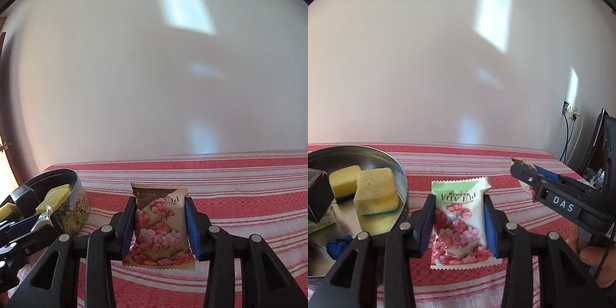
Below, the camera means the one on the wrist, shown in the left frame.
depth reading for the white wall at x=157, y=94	0.389 m
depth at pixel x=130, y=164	0.442 m
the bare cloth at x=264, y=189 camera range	0.211 m
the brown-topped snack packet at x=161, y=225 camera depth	0.094 m
